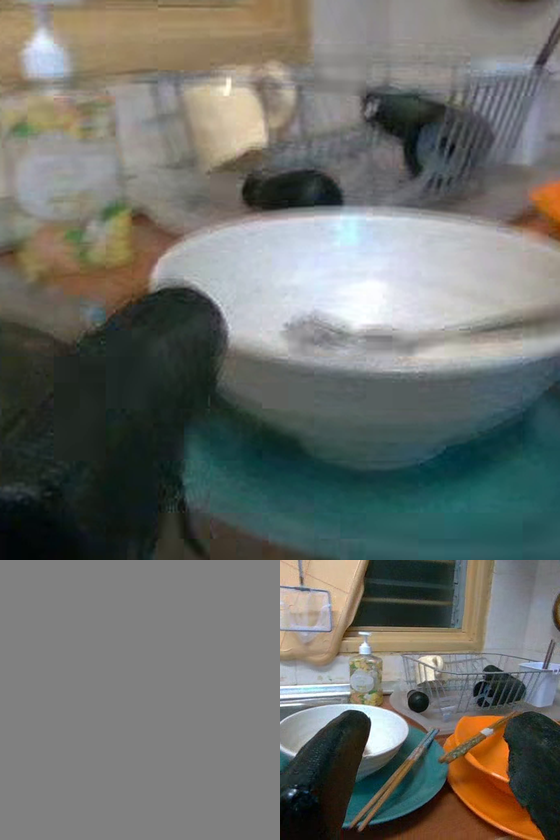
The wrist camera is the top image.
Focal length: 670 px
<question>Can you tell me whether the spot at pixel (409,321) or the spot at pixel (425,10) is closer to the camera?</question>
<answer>The spot at pixel (409,321)</answer>
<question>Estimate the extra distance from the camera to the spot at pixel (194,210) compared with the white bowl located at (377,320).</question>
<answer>0.234 m</answer>
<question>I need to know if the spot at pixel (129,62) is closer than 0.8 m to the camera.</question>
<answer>Yes</answer>
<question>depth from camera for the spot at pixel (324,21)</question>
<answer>0.809 m</answer>
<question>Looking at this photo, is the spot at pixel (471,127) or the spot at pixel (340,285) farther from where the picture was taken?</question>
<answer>The spot at pixel (471,127)</answer>
